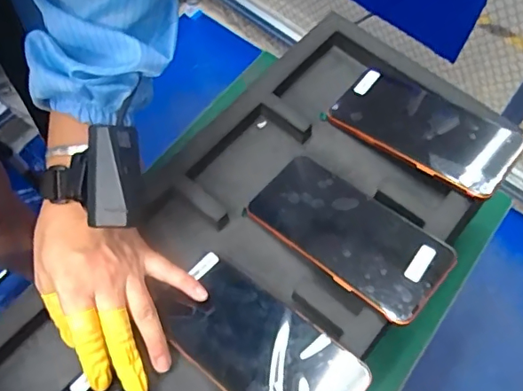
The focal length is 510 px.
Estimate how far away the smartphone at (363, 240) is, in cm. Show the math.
Edge pixels: (270, 180), (431, 296)
Physical span across the line of sight ≈ 16.2 cm
Span in the image = √((431 - 270)² + (296 - 180)²) = 198 px
Depth = focal length · physical span / span in the image = 510 · 16.2 / 198 = 41.7 cm
